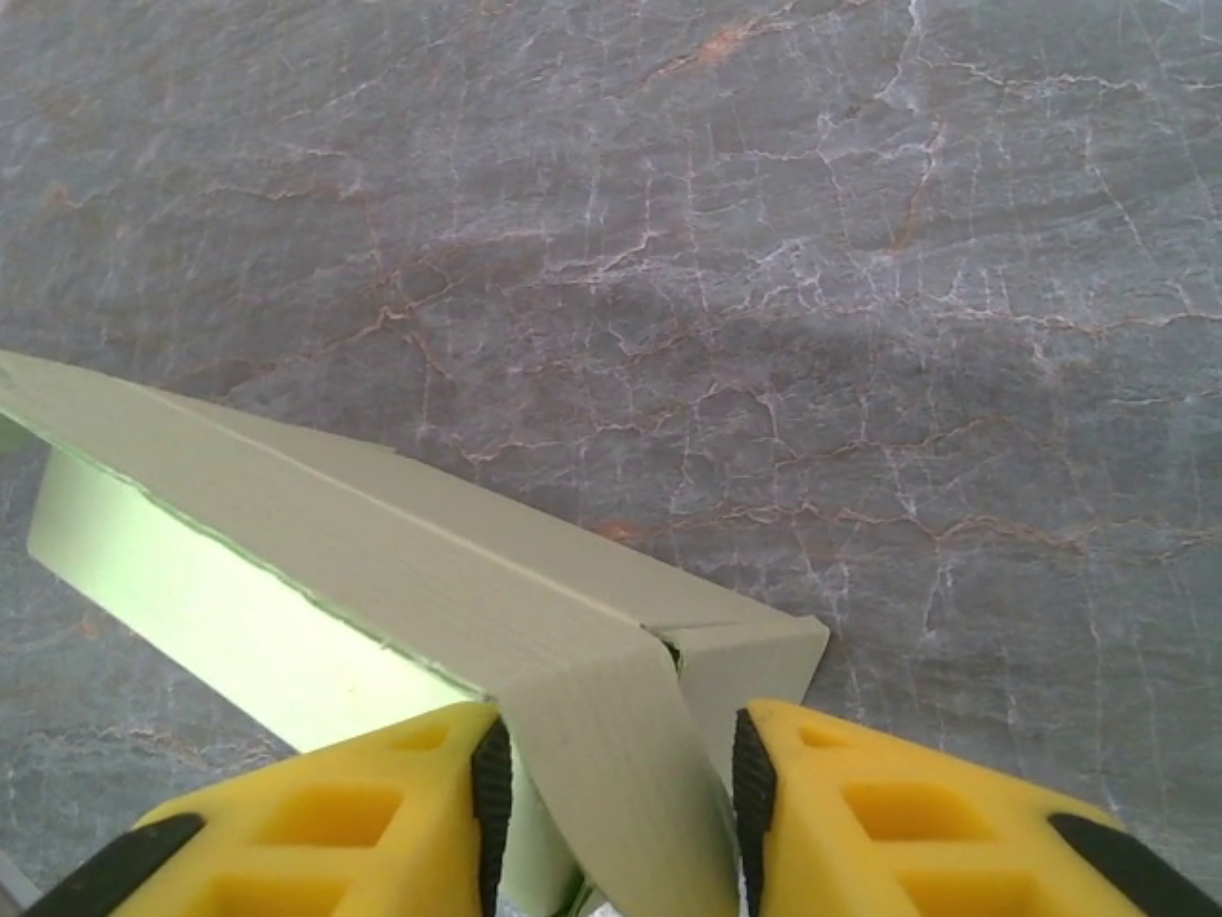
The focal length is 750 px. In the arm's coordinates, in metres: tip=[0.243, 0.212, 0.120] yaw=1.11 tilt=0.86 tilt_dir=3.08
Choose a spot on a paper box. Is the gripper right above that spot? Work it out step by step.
Paper box: at (346, 587)
Where the gripper would land: (621, 733)
Offset right in the image ≈ -0.031 m
Offset up in the image ≈ 0.018 m
Image right, in the arm's axes = (cos(yaw), sin(yaw)) = (cos(1.11), sin(1.11)) = (0.445, 0.896)
Image up, in the arm's axes = (-sin(yaw), cos(yaw)) = (-0.896, 0.445)
Move = offset right × image right + offset up × image up = -0.031 × (0.445, 0.896) + 0.018 × (-0.896, 0.445) = (-0.030, -0.020) m
Target = tip + move = (0.243, 0.212) + (-0.030, -0.020) = (0.213, 0.192) m
Distance to move = √((-0.030)² + (-0.020)²) = 0.036 m
Lined up (within 0.02 m)? 0.036 ≥ 0.02, so no
